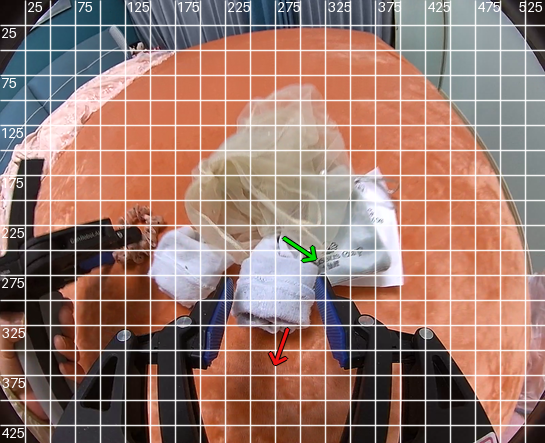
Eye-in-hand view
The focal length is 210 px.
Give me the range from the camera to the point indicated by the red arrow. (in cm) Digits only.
13.1
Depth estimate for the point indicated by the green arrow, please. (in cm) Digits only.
13.4
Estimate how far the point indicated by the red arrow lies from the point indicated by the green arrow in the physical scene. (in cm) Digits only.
8.2
